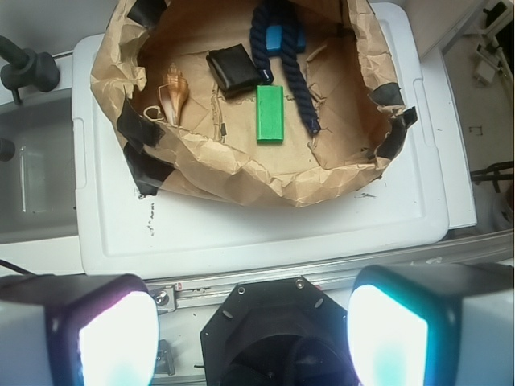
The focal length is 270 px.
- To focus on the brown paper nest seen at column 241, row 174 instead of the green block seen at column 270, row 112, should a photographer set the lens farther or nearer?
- Nearer
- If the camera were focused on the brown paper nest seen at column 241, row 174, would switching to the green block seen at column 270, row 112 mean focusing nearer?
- No
